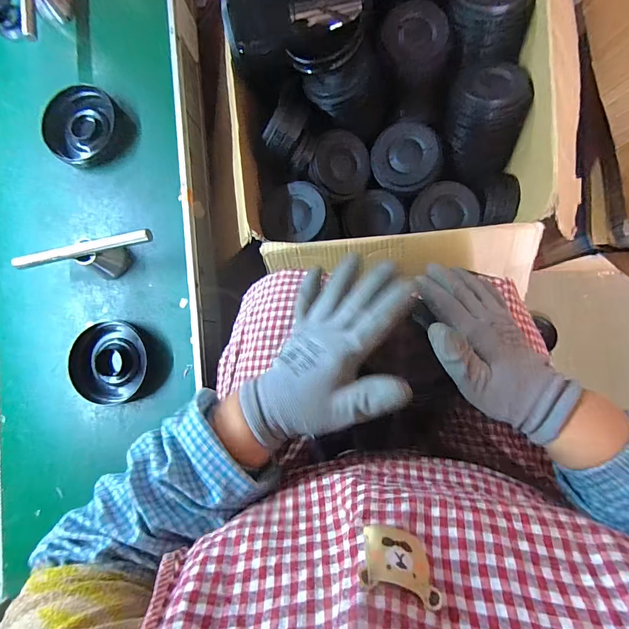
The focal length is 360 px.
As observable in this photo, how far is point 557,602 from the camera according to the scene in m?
0.184

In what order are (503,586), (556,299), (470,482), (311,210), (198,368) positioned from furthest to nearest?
(556,299) → (311,210) → (198,368) → (470,482) → (503,586)

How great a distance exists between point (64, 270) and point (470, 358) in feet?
1.937

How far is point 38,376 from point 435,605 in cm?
61.6

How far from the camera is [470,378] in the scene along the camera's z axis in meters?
0.276

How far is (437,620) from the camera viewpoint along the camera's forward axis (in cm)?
18.0

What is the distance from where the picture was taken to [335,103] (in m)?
0.613

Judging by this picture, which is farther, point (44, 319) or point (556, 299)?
point (556, 299)

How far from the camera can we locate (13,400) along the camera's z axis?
55.1cm

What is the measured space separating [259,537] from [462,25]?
775 mm

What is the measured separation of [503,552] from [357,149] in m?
0.628

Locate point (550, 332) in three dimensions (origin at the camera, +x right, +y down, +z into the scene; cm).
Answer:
(73.9, 5.8, 111.1)

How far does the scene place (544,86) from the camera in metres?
0.532

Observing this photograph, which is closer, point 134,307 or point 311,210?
point 134,307

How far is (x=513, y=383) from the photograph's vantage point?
27.4 centimetres

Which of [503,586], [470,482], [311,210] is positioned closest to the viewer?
[503,586]

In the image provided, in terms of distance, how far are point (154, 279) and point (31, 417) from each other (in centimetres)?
28.9

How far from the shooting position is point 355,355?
0.271m

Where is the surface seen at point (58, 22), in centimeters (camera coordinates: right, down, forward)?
(-43.0, -49.1, 59.6)

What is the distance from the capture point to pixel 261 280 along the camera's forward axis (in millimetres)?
452

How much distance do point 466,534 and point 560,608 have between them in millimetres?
50

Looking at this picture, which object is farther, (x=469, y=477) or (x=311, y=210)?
(x=311, y=210)

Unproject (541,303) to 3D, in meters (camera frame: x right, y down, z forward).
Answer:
(0.780, -0.036, 1.224)
